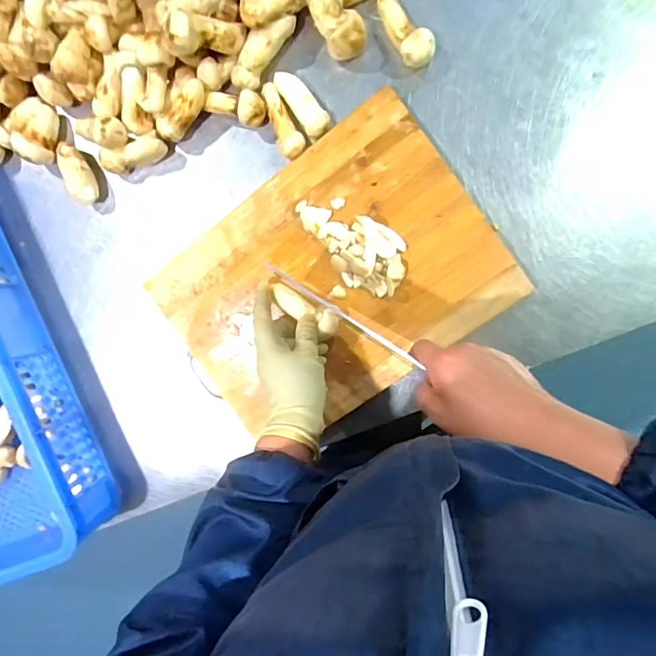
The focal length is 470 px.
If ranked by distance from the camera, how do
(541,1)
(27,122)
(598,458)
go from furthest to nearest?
(27,122)
(541,1)
(598,458)

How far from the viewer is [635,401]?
1431mm

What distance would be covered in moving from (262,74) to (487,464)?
0.499m

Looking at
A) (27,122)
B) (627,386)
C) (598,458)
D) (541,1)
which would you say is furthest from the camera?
(627,386)

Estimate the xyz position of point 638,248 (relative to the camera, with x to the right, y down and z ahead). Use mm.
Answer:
(343, -88, 517)

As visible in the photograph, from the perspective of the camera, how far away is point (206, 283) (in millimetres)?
580

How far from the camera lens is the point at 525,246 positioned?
0.536 metres

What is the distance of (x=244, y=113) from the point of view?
0.523 m

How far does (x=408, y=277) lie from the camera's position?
0.542 meters

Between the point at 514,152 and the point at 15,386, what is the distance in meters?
0.635

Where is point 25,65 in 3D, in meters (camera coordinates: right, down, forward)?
(-0.350, -0.303, 0.541)

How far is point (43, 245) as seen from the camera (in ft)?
2.066

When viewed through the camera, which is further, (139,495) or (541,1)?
(139,495)

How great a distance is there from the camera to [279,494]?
0.402 m

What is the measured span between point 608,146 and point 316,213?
0.328 meters

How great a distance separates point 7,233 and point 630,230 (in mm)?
782

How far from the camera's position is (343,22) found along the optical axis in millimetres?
498

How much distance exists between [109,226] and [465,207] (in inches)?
17.81

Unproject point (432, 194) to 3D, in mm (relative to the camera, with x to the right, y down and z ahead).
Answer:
(117, -150, 526)

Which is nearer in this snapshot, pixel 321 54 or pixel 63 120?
pixel 321 54

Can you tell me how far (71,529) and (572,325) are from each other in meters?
0.628

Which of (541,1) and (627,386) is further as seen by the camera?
(627,386)

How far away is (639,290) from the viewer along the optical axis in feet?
1.724
